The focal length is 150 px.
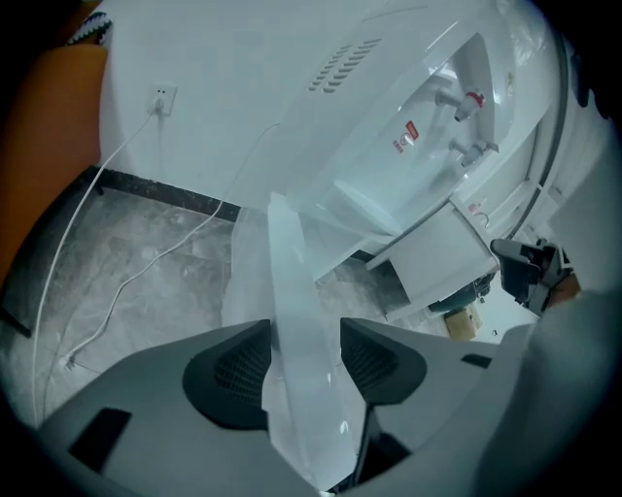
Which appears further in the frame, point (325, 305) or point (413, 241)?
point (413, 241)

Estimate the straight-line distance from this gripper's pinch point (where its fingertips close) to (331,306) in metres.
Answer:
0.64

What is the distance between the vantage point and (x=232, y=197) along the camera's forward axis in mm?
527

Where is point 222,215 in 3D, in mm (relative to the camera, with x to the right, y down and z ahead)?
(-385, -147, 580)

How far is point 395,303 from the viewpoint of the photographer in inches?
43.12

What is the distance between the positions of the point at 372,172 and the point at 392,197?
8.7cm

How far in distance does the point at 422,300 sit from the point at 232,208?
1166 mm

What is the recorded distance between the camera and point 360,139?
12.9cm

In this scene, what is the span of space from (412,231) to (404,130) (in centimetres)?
93.7

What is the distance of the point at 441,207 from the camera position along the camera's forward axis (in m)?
0.74

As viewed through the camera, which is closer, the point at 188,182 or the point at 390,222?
the point at 390,222

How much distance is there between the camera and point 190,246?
453mm

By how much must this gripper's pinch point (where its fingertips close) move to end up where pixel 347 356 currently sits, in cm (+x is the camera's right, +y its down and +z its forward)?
(1.8, 2.1, -2.4)

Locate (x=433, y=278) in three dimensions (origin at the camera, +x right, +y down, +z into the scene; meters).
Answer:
(0.761, 0.183, 0.735)

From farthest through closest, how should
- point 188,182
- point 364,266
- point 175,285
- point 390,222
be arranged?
point 364,266, point 188,182, point 175,285, point 390,222

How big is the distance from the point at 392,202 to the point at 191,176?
63.5 cm

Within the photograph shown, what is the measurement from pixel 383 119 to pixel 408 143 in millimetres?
85

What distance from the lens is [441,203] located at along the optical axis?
73.0 centimetres

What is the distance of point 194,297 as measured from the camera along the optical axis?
38.0 centimetres

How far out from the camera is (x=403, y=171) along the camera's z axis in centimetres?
20.7

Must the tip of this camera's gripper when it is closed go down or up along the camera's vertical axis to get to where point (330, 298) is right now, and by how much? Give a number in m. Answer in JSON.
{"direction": "down", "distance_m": 0.202}

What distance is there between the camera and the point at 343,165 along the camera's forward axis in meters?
0.15

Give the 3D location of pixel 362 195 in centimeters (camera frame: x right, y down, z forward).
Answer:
(8.5, -8.7, 22.4)

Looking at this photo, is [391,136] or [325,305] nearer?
[391,136]

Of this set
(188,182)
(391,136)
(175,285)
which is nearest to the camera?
(391,136)

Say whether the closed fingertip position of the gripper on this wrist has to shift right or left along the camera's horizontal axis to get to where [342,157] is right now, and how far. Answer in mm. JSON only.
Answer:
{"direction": "right", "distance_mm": 27}

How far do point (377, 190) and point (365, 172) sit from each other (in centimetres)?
5.1
